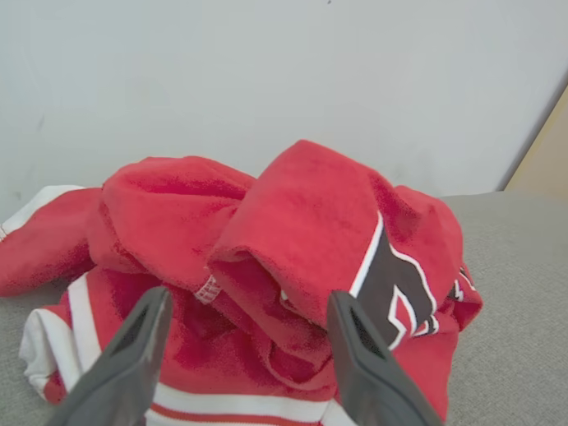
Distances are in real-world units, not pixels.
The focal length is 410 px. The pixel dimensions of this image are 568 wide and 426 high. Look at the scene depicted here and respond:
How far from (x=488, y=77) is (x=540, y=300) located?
0.665m

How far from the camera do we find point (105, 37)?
0.451 meters

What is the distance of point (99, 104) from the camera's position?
48.0cm

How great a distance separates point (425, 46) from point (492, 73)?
9.10 inches

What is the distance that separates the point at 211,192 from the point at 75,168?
408 millimetres

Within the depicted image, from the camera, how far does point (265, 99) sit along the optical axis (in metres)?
0.603

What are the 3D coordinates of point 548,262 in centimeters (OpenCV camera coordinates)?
(24.5, 4.6, 38.3)

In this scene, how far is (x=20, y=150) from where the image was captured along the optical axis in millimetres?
451

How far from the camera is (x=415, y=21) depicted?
2.239ft

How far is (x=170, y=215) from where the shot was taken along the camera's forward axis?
149 millimetres

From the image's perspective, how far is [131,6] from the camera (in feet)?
1.485

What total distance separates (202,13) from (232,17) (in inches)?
1.53

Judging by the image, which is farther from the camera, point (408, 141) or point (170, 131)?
point (408, 141)

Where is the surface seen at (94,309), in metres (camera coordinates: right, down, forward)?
(-0.073, 0.037, 0.147)

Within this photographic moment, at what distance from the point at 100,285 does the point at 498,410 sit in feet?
0.696

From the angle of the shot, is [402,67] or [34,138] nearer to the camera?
[34,138]

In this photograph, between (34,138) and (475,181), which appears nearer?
(34,138)

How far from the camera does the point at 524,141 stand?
1.099m

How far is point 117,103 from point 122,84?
0.87 inches

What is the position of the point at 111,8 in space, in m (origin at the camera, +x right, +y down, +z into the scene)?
(-0.183, -0.215, 0.442)

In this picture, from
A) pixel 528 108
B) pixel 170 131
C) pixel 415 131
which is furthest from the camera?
pixel 528 108

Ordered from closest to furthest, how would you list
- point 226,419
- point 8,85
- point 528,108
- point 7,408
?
point 226,419 < point 7,408 < point 8,85 < point 528,108

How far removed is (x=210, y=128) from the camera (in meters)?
0.576
